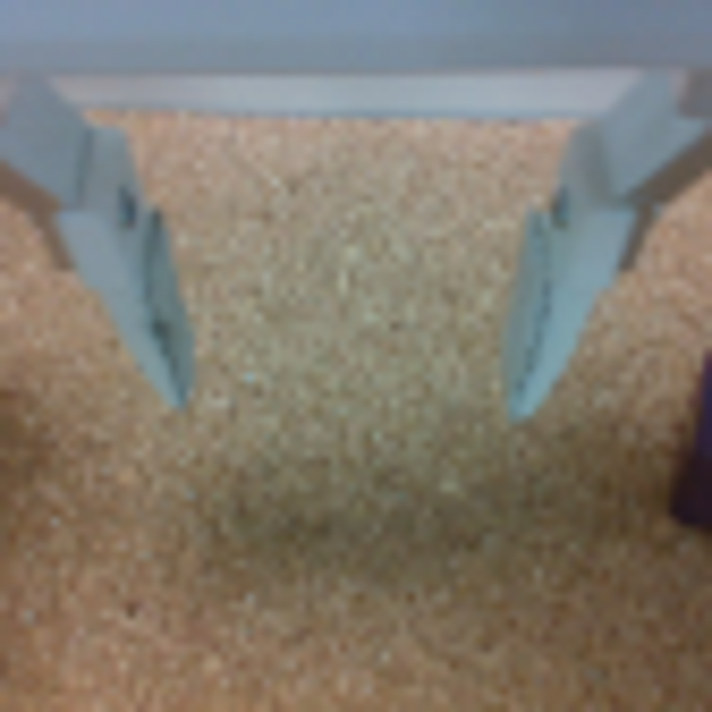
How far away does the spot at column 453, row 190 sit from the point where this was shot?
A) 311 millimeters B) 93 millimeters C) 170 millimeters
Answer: A) 311 millimeters
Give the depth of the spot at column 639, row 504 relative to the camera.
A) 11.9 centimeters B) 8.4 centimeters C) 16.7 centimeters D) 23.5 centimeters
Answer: D) 23.5 centimeters
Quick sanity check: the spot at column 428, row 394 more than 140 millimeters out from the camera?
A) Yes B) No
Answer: A) Yes
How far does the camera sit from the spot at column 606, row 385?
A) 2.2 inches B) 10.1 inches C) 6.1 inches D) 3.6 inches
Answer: B) 10.1 inches
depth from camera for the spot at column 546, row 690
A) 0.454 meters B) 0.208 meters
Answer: B) 0.208 meters
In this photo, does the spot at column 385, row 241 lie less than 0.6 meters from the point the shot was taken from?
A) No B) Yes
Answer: B) Yes
